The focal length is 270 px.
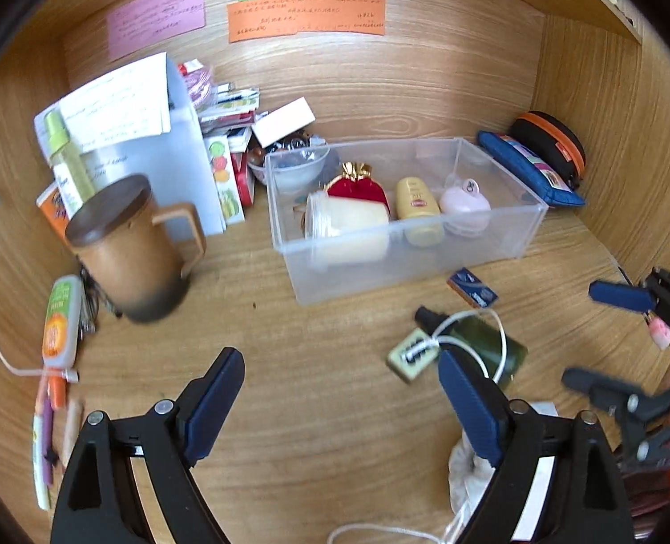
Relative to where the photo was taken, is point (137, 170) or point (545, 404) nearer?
point (545, 404)

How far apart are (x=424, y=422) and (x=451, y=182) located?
1.031 ft

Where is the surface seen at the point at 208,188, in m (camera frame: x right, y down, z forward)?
(-0.139, -0.092, 0.269)

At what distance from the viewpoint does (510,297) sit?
23.0cm

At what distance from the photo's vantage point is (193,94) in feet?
0.706

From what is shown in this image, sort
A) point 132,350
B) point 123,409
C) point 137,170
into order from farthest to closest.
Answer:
1. point 137,170
2. point 132,350
3. point 123,409

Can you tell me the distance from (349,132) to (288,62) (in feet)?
0.474

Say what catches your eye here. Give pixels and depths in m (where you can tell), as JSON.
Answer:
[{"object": "clear plastic bin", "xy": [498, 245]}, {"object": "cream jar", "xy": [351, 216], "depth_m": 0.216}, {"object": "yellow bottle", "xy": [416, 201], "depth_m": 0.283}, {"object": "red pouch", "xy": [360, 190], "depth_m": 0.288}, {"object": "pink case", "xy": [465, 203], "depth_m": 0.264}, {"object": "small cream adapter", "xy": [411, 356], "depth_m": 0.179}]

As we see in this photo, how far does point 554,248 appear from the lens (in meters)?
0.278

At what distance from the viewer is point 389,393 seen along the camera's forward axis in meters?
0.178

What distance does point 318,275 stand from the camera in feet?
0.672

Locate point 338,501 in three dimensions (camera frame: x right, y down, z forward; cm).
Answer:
(0.1, 14.3, 12.6)

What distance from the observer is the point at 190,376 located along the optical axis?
7.31 inches

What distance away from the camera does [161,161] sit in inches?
9.03

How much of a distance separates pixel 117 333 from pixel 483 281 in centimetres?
37.6

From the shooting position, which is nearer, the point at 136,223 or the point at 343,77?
the point at 136,223

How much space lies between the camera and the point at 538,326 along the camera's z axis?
8.07 inches

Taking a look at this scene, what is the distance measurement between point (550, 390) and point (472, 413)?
6.77 inches
